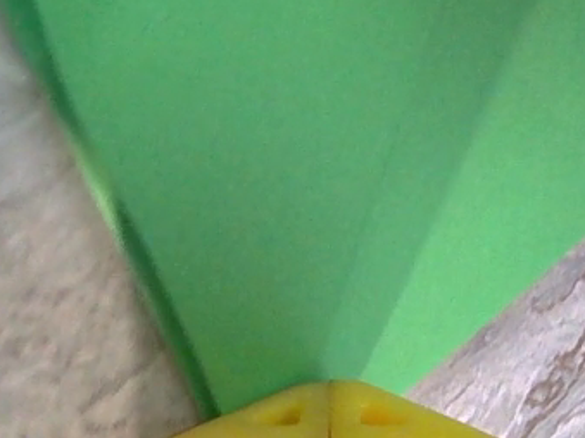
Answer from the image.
Find the real distance, not the image one, between point (x=16, y=104) and point (x=320, y=397).
Looks like 49mm.
which is nearer, point (x=358, y=235) or point (x=144, y=4)
That would be point (x=144, y=4).
What is the depth value of point (x=285, y=268)?
That's 83mm.
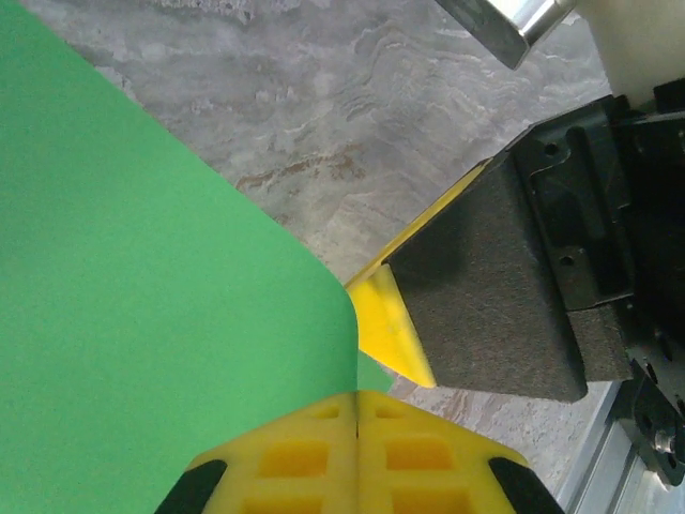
Find the real distance, not the image one, between point (x=471, y=308) and point (x=412, y=368).
Looks like 23mm.
which is nearer, point (x=174, y=259) or point (x=289, y=480)
That would be point (x=289, y=480).
What is the depth value of point (x=412, y=368)?
That's 109mm.
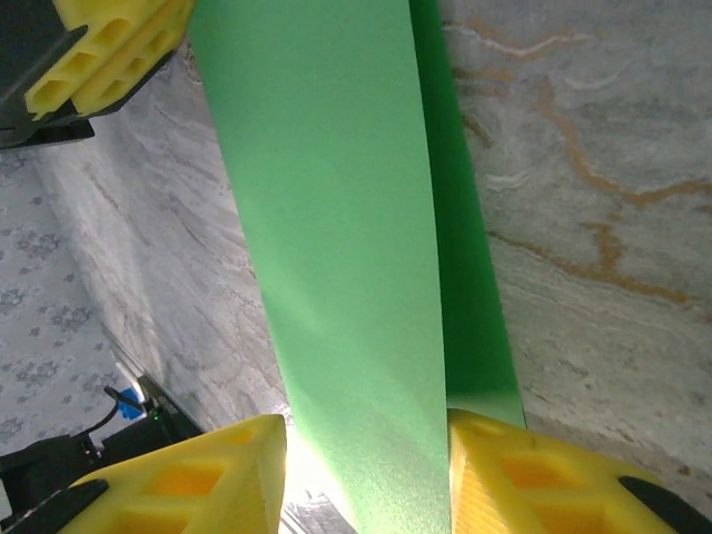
Find the real distance, not the image one, between point (x=546, y=53) and point (x=178, y=102).
Looks like 149mm.
which is nearer, point (x=178, y=102) or point (x=612, y=448)
That would be point (x=612, y=448).
What is the depth value of point (x=546, y=53)?
That's 67mm.
